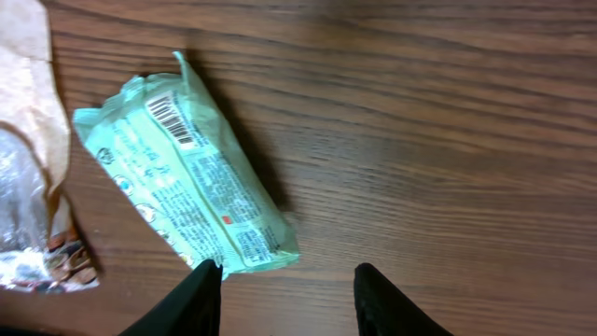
The overall length of the mint-green wipes packet works out to 11.3 centimeters.
The estimated depth of the mint-green wipes packet from the camera is 14.2 centimeters.
